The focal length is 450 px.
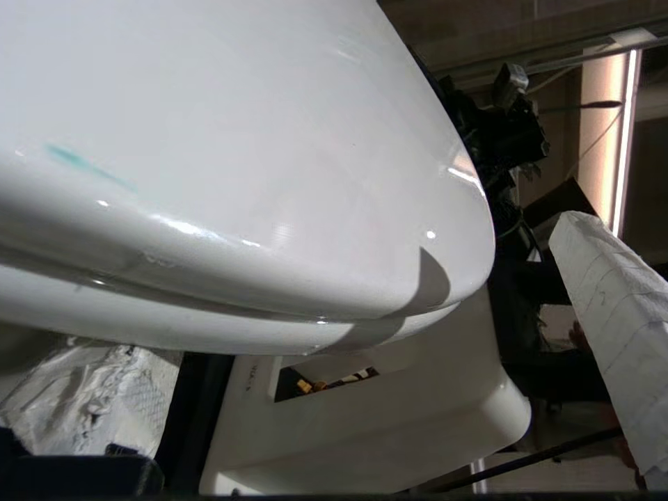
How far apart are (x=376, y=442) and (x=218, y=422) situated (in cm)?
14.8

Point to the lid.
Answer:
(170, 104)

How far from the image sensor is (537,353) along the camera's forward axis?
281 mm

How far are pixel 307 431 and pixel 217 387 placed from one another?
11.4 cm

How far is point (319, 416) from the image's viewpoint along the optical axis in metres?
0.343

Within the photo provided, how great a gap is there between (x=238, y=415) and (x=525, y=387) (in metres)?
0.229

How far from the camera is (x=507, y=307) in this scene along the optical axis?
0.307 m

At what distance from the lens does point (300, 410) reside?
35.6 centimetres

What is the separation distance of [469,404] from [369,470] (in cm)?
10.2

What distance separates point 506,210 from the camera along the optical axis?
61.2cm

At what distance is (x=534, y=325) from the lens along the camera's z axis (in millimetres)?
305

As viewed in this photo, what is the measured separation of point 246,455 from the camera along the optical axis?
1.143 feet

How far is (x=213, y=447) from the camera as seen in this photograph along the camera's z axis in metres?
0.369

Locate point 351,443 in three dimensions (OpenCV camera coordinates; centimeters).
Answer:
(1.2, 13.6, 31.8)

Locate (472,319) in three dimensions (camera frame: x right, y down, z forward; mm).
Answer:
(96, 48, 315)
